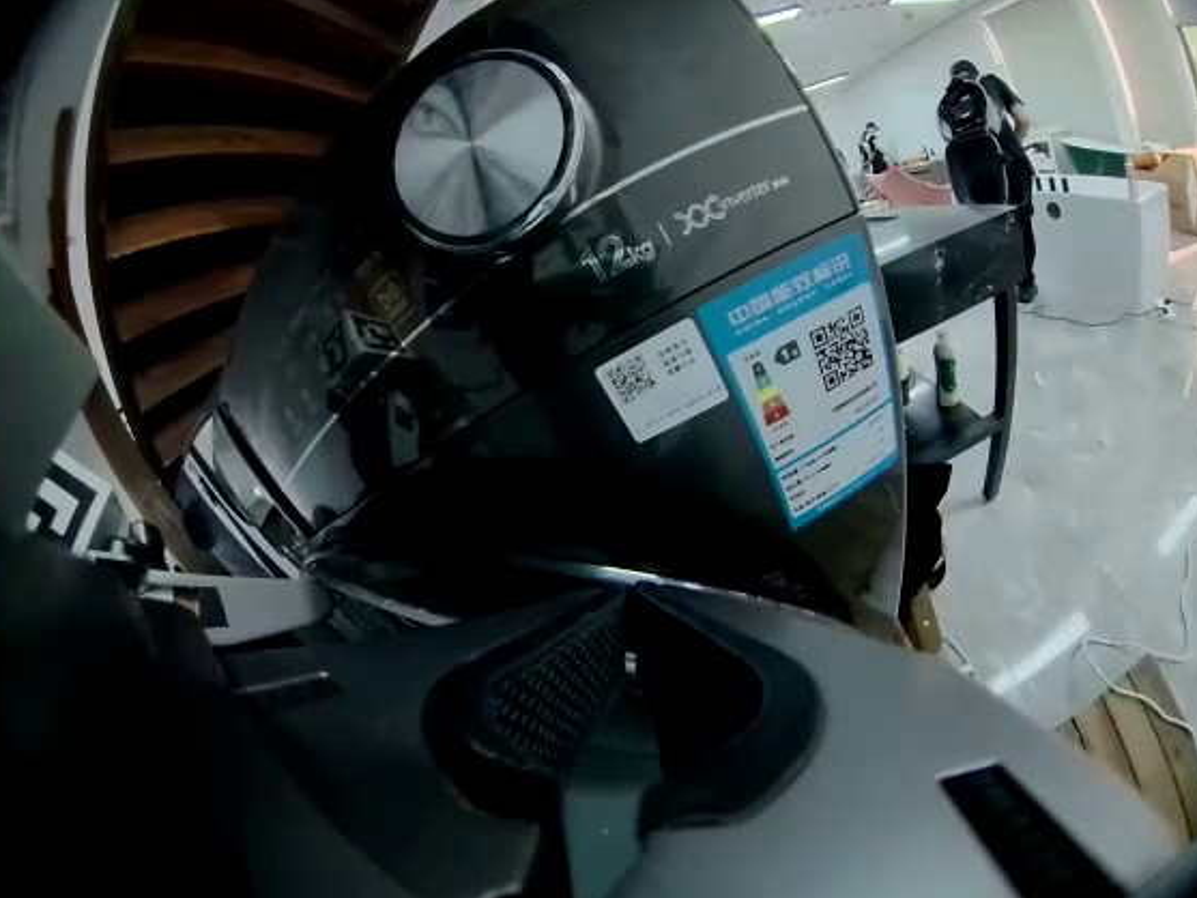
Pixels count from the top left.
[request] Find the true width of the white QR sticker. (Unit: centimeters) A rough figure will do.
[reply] 4
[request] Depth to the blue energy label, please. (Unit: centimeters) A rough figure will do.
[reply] 12
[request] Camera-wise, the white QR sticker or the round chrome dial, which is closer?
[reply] round chrome dial
